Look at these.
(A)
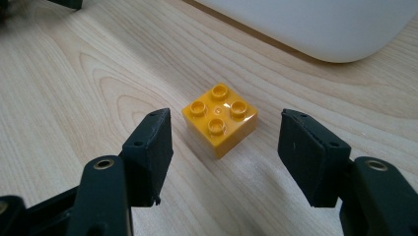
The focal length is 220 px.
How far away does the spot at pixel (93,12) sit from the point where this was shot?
23.6 centimeters
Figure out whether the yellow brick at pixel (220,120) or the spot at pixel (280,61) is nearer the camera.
the yellow brick at pixel (220,120)
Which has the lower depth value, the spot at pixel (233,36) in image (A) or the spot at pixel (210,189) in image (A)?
the spot at pixel (210,189) in image (A)
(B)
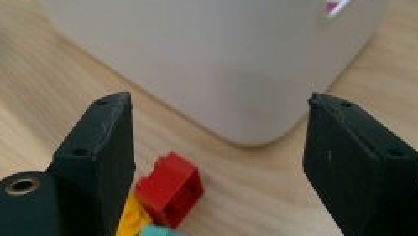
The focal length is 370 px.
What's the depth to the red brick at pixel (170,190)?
19.0 centimeters
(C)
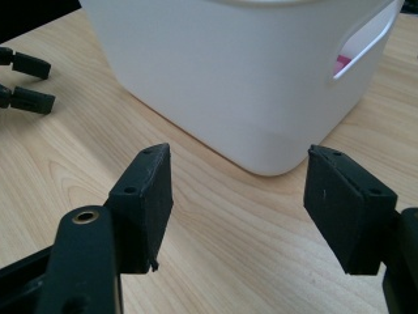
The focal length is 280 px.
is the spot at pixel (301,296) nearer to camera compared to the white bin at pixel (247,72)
no
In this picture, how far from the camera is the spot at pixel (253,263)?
19.7 centimeters
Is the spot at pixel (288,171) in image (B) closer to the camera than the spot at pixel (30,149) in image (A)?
no
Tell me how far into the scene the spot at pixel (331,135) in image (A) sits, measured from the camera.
7.5 centimeters
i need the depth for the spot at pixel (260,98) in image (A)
14.6 centimeters
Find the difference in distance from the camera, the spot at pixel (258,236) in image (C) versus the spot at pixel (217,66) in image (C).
4.1 centimeters
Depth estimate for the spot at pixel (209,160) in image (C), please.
26.1 centimeters
